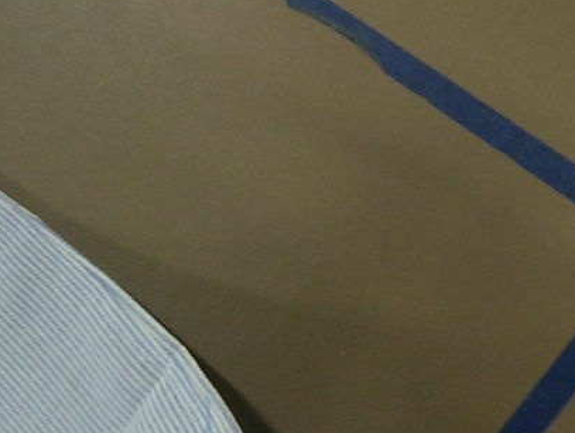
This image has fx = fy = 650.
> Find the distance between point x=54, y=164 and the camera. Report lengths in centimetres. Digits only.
23
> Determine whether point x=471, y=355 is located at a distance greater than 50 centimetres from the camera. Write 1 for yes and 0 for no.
0
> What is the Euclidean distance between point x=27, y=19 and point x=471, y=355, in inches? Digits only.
8
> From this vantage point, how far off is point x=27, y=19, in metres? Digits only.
0.24
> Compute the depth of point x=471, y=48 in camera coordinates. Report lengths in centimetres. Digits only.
22
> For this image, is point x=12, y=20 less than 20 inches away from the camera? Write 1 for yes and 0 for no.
1
